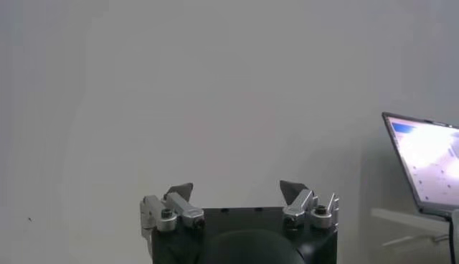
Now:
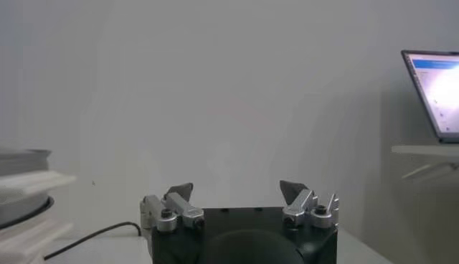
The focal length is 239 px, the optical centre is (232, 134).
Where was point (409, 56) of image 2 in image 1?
[388, 118]
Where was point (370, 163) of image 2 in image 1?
[348, 224]
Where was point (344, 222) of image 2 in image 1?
out of view
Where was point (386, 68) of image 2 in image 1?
[367, 127]
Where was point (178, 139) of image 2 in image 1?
[143, 179]
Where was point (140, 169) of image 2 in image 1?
[92, 210]
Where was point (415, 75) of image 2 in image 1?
[395, 138]
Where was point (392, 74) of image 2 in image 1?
[372, 134]
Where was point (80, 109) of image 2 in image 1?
[33, 133]
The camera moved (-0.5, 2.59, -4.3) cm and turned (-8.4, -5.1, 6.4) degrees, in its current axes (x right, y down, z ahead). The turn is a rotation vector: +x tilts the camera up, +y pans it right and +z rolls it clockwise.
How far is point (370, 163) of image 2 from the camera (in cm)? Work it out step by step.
Match in image 1: (348, 224)
Lens distortion: small
Corrected for the turn = (348, 224) rotated by (8.4, 5.1, -6.4) degrees = (378, 175)
Shift in y = 175 - 163 = 12 px
Pixels from centre = 175 - 134 = 41 px
Depth = (focal length × move down - pixels from centre × move ahead) / shift = (239 × 2.59 - 41 × (-4.3)) / 12 = (619.01 - (-176.3)) / 12 = 795.31 / 12 = 66.3 cm
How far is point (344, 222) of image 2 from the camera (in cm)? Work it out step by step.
Match in image 1: out of view, so can't triangulate
Depth by eye ≈ 65.0 cm
